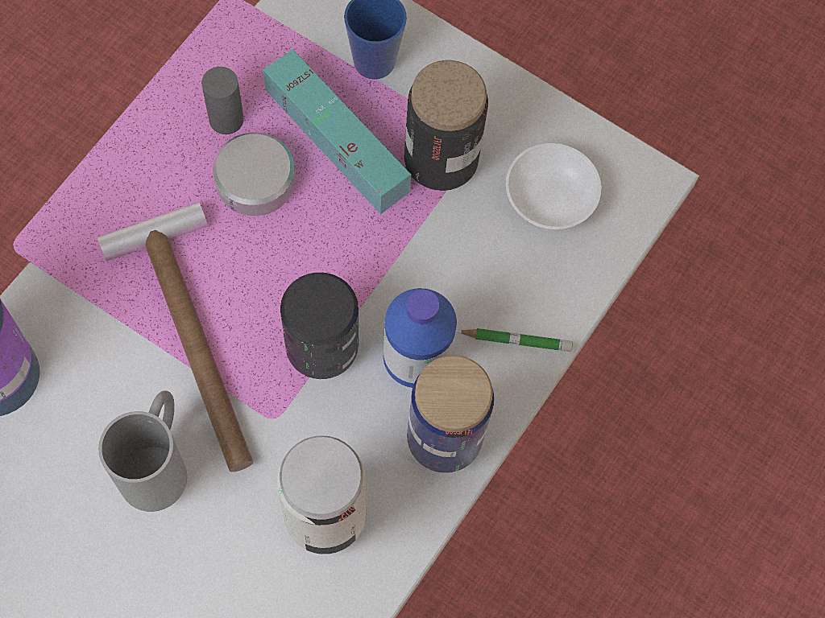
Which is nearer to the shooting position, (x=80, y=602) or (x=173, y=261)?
(x=80, y=602)

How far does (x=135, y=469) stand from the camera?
1.369m

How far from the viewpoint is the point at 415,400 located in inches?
50.02

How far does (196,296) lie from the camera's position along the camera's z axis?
144.1 centimetres

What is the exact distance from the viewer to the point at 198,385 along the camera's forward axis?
138.8cm

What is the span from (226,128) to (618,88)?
3.809ft

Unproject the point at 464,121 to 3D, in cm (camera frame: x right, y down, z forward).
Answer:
(5.1, -18.3, 136.4)

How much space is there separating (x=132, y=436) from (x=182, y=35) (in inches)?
52.25

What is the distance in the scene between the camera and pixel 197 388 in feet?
4.614

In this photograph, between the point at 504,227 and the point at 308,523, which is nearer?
the point at 308,523

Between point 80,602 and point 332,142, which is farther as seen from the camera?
point 332,142

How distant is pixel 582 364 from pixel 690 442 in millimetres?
213

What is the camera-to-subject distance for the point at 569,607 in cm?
215.3

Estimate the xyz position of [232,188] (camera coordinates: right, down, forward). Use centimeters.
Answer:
(-18.6, -12.5, 144.9)

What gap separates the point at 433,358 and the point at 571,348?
167mm

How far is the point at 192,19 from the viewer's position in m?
2.513

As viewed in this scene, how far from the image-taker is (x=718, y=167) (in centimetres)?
244.2
